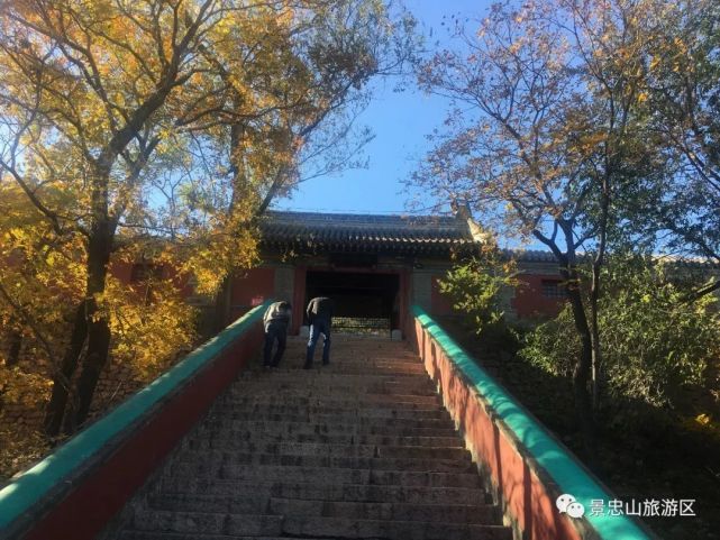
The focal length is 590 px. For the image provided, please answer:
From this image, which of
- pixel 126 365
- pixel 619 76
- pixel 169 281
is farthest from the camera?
pixel 126 365

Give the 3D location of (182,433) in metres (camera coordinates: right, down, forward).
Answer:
(-1.67, 1.54, 5.55)

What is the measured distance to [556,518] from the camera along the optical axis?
3482 millimetres

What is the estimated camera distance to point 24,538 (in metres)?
3.11

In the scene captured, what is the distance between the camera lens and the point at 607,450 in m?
9.35

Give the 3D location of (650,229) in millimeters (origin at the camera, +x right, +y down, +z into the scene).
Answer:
(3790, -527, 7695)

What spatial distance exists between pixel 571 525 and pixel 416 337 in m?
7.46

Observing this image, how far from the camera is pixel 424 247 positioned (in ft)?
44.5

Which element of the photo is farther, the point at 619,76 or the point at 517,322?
the point at 517,322

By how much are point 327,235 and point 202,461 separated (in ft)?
29.7

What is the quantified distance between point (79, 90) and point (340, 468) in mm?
5506

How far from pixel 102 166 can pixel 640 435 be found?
9.04 m

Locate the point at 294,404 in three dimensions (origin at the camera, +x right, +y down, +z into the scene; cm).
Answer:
(-76, 157, 686)

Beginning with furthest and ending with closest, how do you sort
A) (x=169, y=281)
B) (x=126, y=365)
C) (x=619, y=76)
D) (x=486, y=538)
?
(x=126, y=365), (x=169, y=281), (x=619, y=76), (x=486, y=538)

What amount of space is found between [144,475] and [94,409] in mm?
7388

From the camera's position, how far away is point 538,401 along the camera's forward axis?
36.3 feet

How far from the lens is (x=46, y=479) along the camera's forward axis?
347 cm

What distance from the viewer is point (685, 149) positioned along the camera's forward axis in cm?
736

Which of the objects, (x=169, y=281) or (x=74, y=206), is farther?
(x=169, y=281)

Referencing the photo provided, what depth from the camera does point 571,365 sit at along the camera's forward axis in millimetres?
10039

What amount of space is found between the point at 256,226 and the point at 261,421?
21.4 ft

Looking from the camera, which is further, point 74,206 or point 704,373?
point 704,373

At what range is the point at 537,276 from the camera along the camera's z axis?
1497 centimetres
